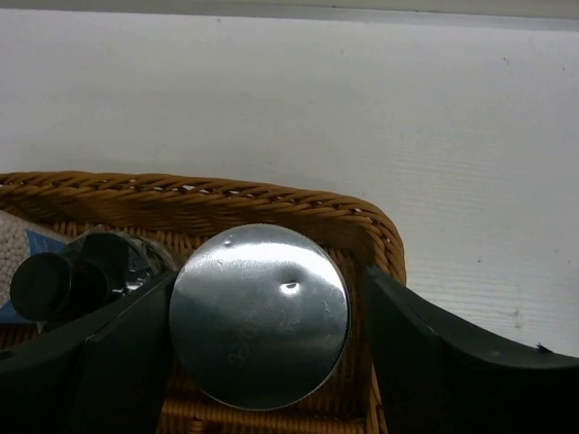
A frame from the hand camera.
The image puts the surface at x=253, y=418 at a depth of 203 millimetres.
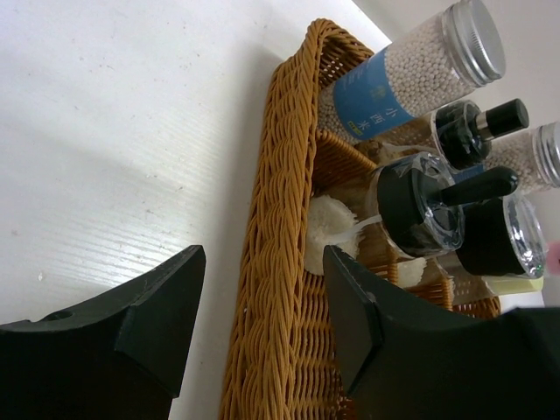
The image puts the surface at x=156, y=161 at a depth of 223 millimetres.
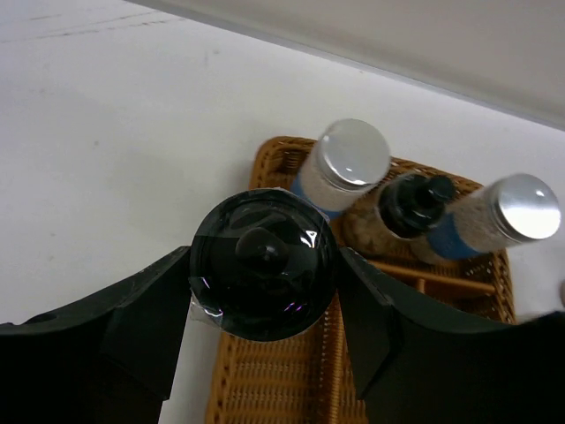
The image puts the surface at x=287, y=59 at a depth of 490 millimetres.
